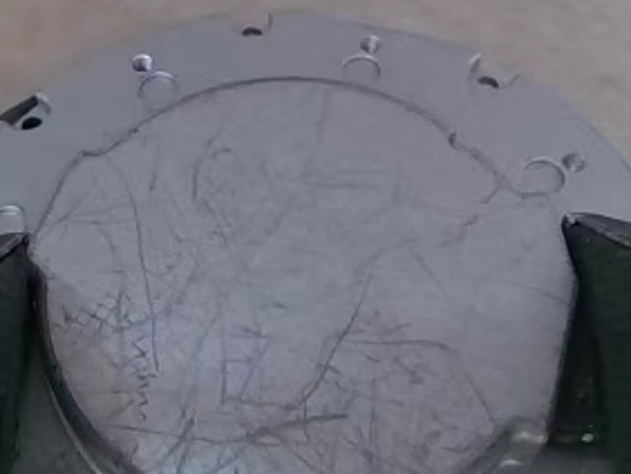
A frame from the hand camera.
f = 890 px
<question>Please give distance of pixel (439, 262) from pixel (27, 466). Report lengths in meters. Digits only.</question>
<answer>0.050</answer>
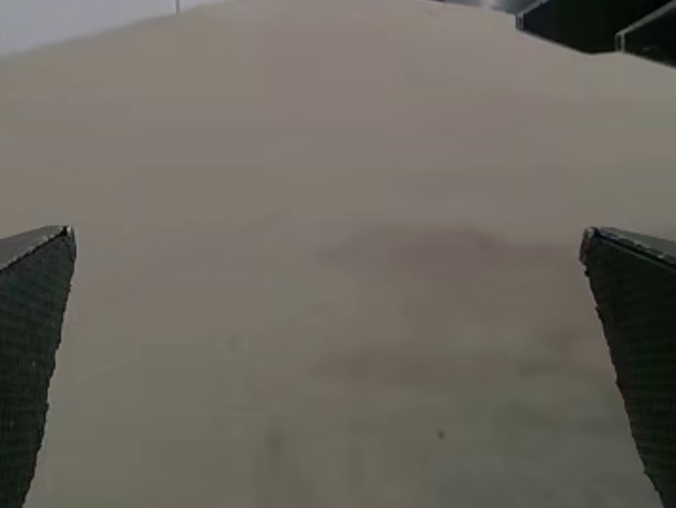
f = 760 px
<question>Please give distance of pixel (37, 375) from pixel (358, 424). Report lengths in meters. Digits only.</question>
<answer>0.159</answer>
